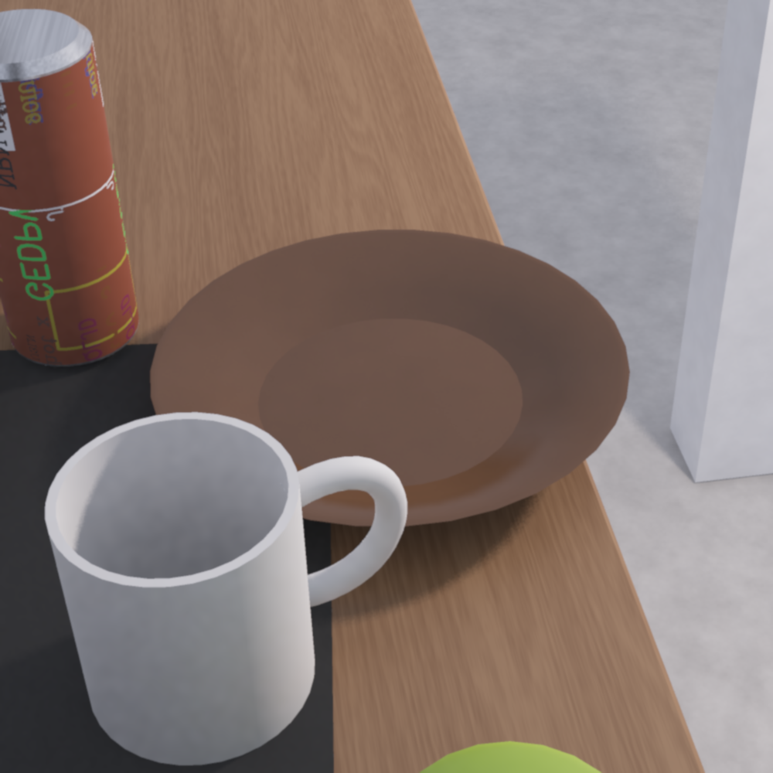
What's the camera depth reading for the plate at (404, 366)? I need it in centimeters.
~55.8 cm
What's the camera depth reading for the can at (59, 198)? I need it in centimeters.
~51.6 cm
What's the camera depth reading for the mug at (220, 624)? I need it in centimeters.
~38.3 cm
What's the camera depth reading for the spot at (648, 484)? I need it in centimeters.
~182.3 cm
